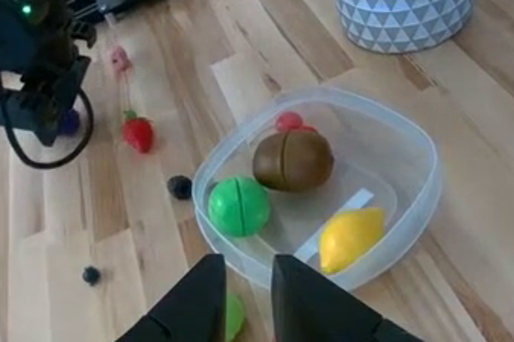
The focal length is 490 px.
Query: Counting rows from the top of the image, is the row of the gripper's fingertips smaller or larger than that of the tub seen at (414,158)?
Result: The row number is larger for the gripper's fingertips.
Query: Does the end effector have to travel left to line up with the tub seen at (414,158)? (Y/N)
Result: N
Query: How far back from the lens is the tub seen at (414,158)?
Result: It's about 0.407 m away.
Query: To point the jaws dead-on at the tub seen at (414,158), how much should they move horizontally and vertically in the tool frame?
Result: Go 0.156 m right and 0.055 m down.
